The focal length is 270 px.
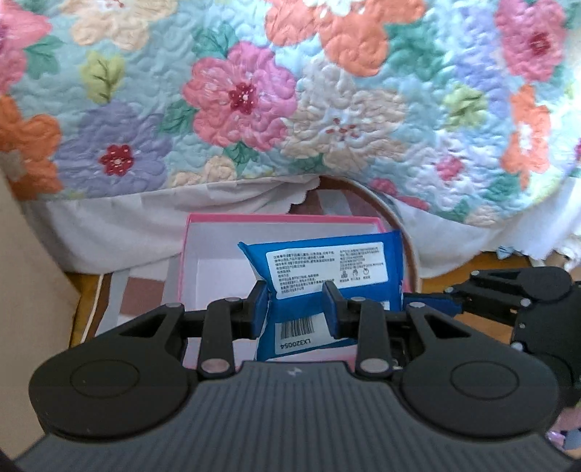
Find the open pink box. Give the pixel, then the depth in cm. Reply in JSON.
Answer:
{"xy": [254, 217], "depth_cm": 35.9}

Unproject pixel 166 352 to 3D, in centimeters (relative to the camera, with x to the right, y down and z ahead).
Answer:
(-3.5, 3.5, 6.3)

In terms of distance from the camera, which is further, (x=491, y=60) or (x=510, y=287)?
(x=491, y=60)

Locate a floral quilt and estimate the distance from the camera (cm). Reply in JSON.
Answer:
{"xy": [254, 90], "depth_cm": 30.1}

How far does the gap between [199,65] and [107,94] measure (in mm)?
122

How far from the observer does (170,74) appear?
27.5cm

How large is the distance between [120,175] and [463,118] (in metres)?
0.438

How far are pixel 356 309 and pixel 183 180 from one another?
33.0cm

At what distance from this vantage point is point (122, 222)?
13.22 inches

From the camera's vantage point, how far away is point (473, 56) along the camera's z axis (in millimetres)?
200

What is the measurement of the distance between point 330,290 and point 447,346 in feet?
0.226

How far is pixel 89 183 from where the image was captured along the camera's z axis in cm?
27.9

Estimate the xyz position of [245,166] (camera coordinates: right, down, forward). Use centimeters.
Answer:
(-7.0, -8.6, 38.6)

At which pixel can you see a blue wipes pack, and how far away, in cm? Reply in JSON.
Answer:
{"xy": [326, 264], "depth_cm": 15.7}

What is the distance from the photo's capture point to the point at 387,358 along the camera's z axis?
0.064m

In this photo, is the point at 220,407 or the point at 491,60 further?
the point at 491,60

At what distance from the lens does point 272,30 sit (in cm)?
23.8

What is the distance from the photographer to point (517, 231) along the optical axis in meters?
0.483

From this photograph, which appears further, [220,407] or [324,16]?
[324,16]

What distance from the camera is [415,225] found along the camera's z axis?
0.407 metres
